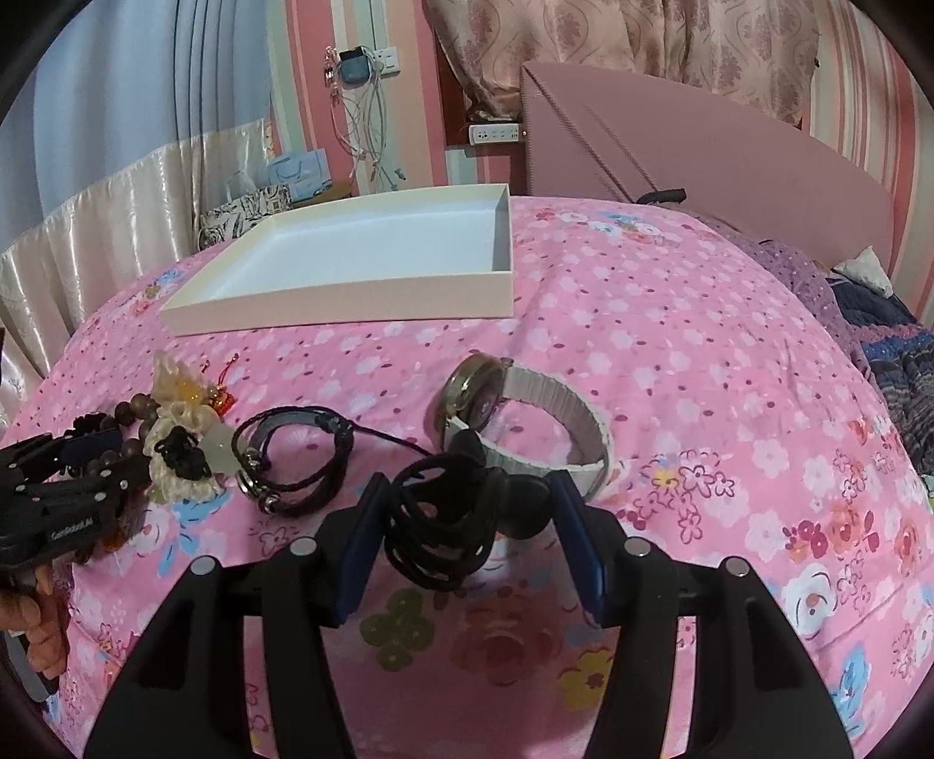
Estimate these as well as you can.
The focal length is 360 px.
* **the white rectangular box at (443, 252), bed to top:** 3.4 centimetres
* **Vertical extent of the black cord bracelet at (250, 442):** 1.7 centimetres
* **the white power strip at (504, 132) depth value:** 83.3 centimetres
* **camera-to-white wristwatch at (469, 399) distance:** 14.7 centimetres
